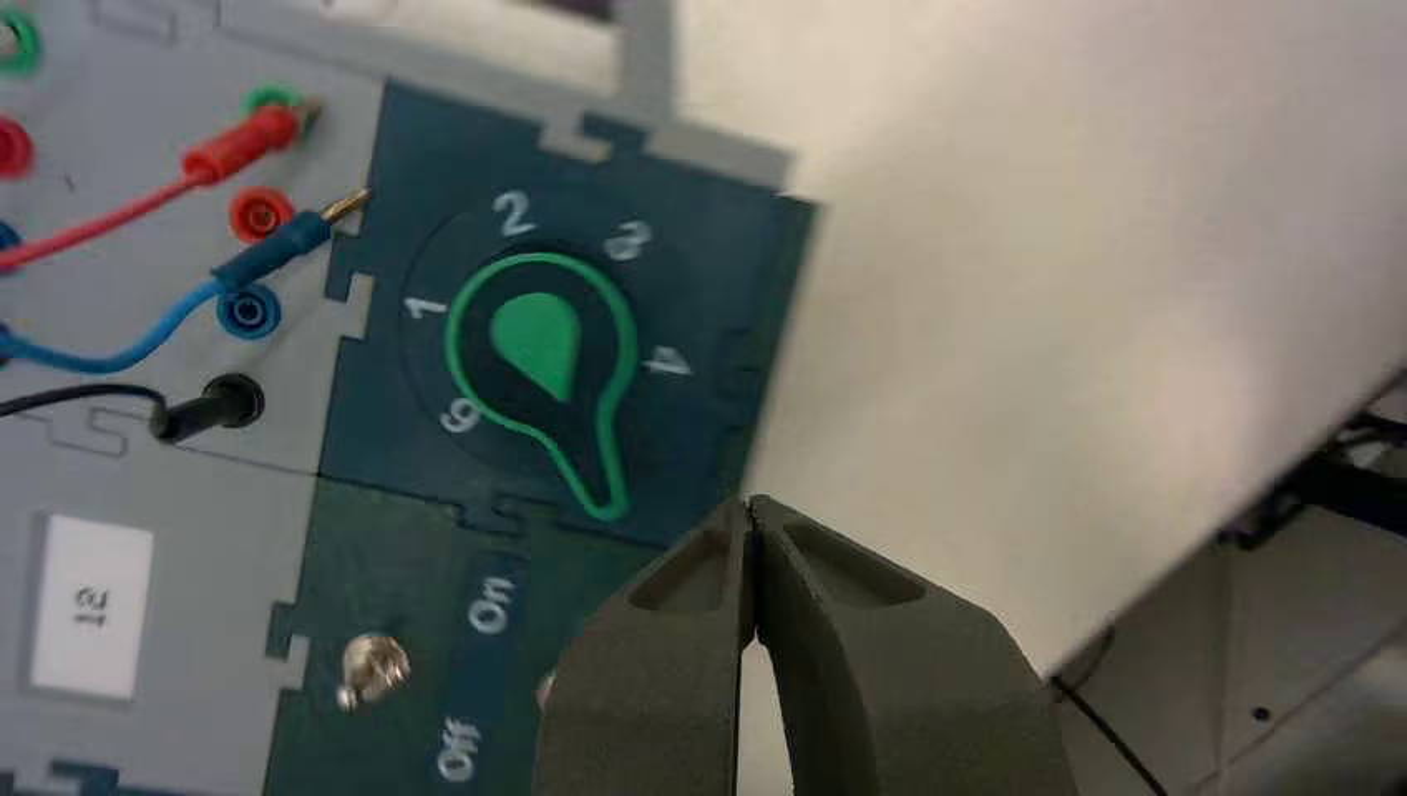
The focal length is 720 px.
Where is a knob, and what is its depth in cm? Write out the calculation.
Position in the image: (540, 349)
Edges: (514, 431), (630, 307)
Size in the image = √((630 - 514)² + (431 - 307)²) = 170 px
Actual size ≈ 3.9 cm
Depth = focal length · actual size / size in the image = 720 · 3.9 / 170 = 16.5 cm
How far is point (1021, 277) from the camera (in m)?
0.287
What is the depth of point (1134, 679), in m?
0.475
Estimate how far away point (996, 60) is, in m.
0.269
